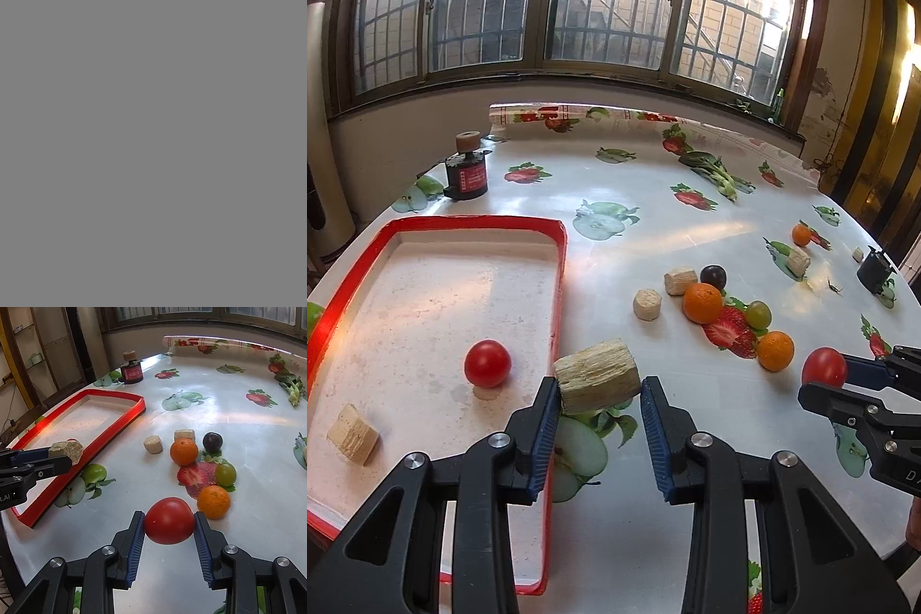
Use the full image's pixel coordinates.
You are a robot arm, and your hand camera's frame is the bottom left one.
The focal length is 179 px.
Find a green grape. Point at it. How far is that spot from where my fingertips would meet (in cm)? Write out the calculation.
Where the fingertips would meet: pixel (169, 519), depth: about 12.9 cm
Green grape: pixel (225, 474), depth: about 19.9 cm
Ahead = object depth - fingertip depth = 19.9 - 12.9 = 7.0 cm
Right of the fingertips: about 6.5 cm
Down from the fingertips: about -3.2 cm
Distance = sqrt(ahead^2 + right^2 + down^2) = sqrt(7.0^2 + 6.5^2 + (-3.2)^2) = 10.1 cm
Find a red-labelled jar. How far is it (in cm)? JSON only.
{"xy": [132, 373], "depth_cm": 42.1}
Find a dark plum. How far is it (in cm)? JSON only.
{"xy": [212, 441], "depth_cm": 23.5}
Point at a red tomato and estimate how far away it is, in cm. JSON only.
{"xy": [169, 521], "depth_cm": 10.2}
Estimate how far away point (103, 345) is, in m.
1.584
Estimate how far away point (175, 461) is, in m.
0.229
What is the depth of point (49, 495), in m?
0.204
